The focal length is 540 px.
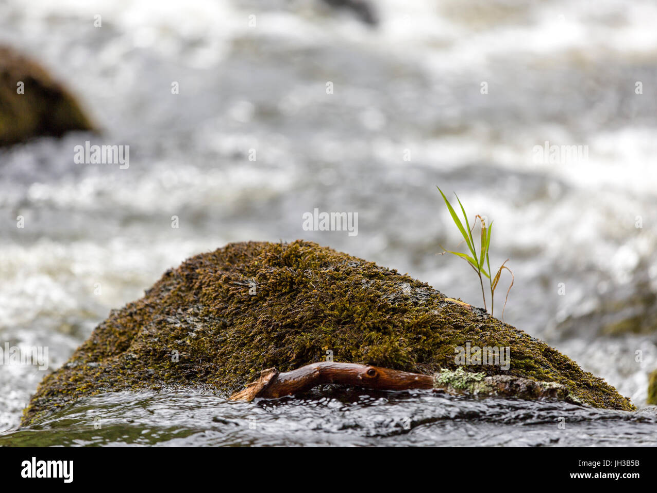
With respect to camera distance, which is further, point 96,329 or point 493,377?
point 96,329

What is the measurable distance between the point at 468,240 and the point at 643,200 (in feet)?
23.6

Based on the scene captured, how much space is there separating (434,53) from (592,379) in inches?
753

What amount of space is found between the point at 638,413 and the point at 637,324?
4317mm

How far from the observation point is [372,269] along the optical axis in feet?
10.4

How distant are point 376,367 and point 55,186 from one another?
9.94 meters

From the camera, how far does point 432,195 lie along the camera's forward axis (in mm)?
11063

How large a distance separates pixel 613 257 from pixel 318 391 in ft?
21.6

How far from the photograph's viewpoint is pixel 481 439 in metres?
2.28

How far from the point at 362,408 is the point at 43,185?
1006cm

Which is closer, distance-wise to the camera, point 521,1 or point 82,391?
point 82,391

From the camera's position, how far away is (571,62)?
18706 millimetres

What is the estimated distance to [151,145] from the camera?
44.4 feet

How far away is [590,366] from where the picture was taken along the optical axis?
581 cm

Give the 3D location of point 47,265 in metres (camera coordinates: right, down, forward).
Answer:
(-3.87, 0.27, 7.40)

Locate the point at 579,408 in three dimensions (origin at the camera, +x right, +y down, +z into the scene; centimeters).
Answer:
(116, 75, 246)

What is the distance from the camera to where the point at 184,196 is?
1100 centimetres

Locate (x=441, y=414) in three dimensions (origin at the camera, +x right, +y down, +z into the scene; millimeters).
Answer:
(512, 757, 2422)

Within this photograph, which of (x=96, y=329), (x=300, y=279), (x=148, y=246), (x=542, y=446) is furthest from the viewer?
(x=148, y=246)

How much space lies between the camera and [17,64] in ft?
38.0

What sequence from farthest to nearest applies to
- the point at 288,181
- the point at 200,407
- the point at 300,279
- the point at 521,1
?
the point at 521,1, the point at 288,181, the point at 300,279, the point at 200,407

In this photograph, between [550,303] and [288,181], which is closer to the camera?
[550,303]
